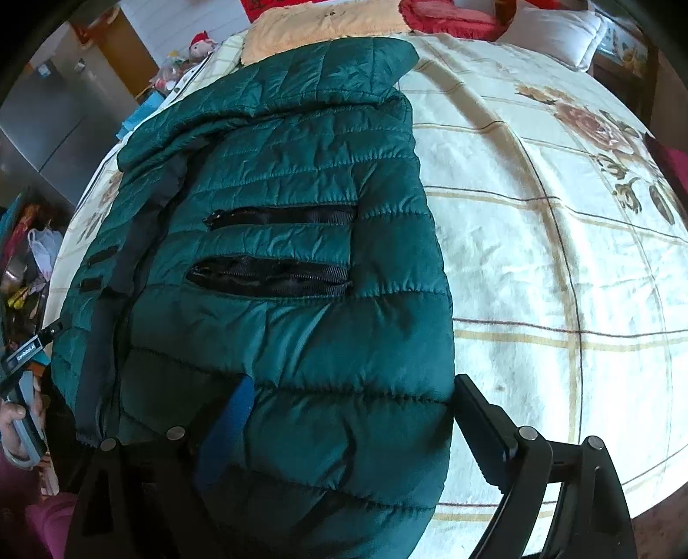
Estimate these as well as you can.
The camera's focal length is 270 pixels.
farthest of the point at (314,264) and the point at (261,115) = point at (261,115)
larger camera distance the point at (243,388) or the point at (538,304) = point at (538,304)
distance between the point at (261,115) and the point at (546,327) (mm) = 298
